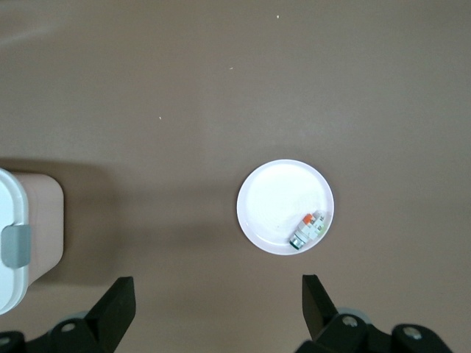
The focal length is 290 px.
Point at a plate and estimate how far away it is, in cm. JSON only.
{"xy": [283, 190], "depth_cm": 55.5}
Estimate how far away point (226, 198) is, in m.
0.564
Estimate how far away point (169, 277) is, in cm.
58.2
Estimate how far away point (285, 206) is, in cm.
55.7
